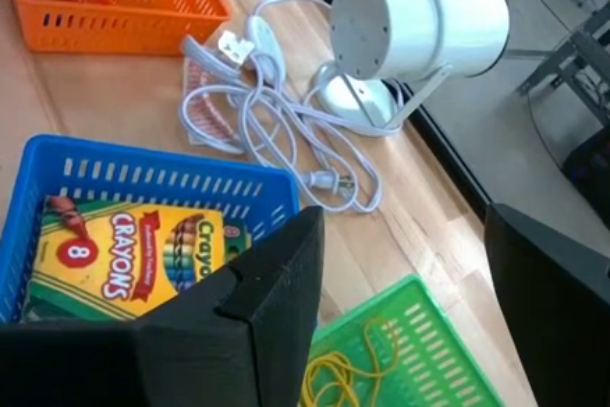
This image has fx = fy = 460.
Q: Sweeping sideways from the photo's centre, which direction gets you to the blue basket at pixel (78, 169) before you hit the edge, left or right?
A: left
Q: Assuming x increases rightward, does the blue basket at pixel (78, 169) have a larger x-coordinate than the image's centre pixel?
A: no
Q: If air were blown at the green basket at pixel (438, 379) from the photo's middle outward, which way would the green basket at pixel (438, 379) be pushed, left or right?
A: right
